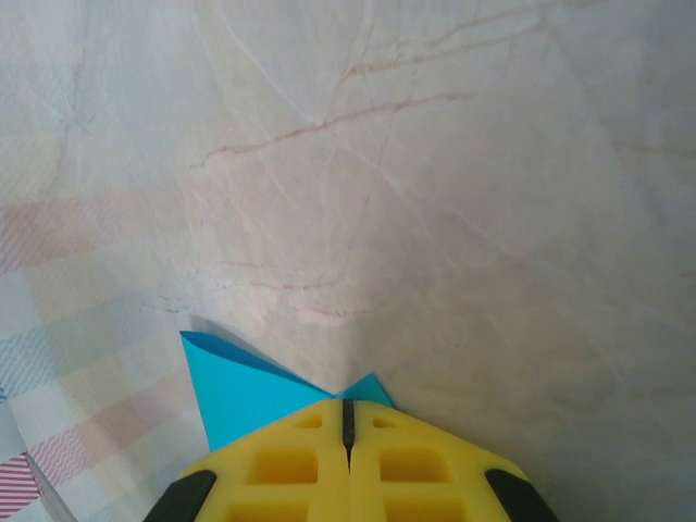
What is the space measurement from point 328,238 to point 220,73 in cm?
4.2

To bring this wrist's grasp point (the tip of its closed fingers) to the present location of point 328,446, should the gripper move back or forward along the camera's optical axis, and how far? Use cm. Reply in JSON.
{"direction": "back", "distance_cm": 2.3}

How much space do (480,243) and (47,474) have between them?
619mm

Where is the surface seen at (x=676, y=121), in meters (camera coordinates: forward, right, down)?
(0.045, 0.035, -0.015)

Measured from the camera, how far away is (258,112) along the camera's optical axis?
0.085 meters

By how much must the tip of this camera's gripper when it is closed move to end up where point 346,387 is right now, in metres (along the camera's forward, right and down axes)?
(0.001, -0.001, -0.008)

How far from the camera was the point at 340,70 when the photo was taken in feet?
0.228

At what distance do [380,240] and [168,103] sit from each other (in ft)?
0.222

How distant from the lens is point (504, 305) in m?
0.064

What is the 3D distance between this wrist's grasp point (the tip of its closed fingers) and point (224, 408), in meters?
0.054

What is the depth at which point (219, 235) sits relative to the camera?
0.353ft

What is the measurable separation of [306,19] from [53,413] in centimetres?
39.6

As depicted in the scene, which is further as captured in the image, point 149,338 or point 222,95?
point 149,338

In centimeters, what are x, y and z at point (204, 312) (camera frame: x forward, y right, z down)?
(12.5, -4.0, 1.5)

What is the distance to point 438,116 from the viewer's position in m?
0.061

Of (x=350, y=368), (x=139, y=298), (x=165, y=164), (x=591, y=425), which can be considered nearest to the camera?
(x=591, y=425)

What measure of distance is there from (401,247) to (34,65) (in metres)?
0.159

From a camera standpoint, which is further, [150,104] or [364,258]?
[150,104]

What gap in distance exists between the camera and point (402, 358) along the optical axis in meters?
0.080

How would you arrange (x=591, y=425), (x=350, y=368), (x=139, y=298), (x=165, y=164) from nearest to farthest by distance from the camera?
1. (x=591, y=425)
2. (x=350, y=368)
3. (x=165, y=164)
4. (x=139, y=298)

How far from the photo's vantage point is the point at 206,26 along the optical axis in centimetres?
8.7

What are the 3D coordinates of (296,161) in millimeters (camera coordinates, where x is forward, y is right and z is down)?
(82, -9, -19)

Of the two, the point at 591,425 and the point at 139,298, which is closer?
the point at 591,425

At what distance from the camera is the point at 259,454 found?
0.069 m

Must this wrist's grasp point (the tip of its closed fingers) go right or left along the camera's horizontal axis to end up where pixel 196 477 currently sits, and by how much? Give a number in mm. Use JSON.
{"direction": "left", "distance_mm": 23}

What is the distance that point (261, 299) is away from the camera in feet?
0.341

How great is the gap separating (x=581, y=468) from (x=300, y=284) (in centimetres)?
6.0
